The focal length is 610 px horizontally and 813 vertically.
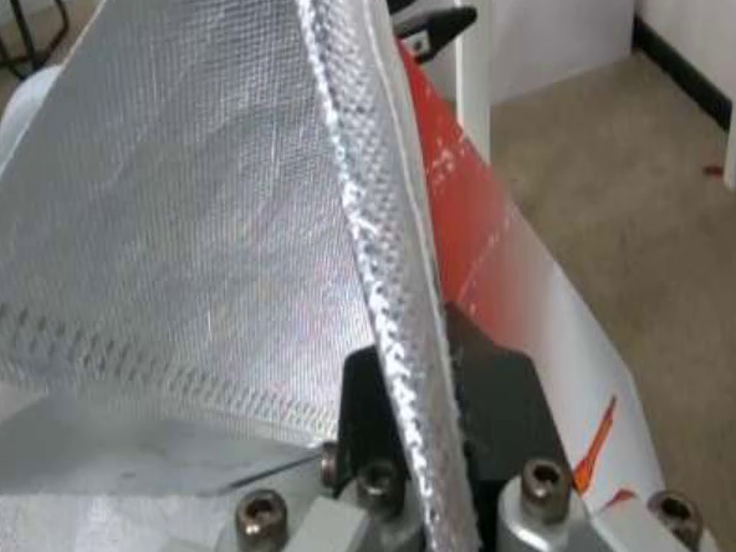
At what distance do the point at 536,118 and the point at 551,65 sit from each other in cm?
14.2

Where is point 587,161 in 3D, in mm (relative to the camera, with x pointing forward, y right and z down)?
(1271, 465, -181)

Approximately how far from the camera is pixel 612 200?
1180 mm

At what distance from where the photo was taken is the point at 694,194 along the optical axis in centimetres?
113.5

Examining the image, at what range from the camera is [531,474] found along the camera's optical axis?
0.304 feet

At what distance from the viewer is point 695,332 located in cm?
95.4

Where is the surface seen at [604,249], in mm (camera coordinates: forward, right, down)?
(1109, 440, -36)

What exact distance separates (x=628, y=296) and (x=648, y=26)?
67.4 cm

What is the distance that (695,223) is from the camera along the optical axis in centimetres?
109.3

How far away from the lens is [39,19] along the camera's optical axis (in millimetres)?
2401

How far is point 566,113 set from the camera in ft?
4.535

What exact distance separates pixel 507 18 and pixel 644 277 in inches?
22.76

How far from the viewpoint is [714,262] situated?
40.45 inches

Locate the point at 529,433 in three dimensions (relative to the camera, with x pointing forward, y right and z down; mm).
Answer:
(106, 29, 21)

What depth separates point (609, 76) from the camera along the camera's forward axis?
4.711 ft

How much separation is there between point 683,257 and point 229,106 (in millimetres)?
1076
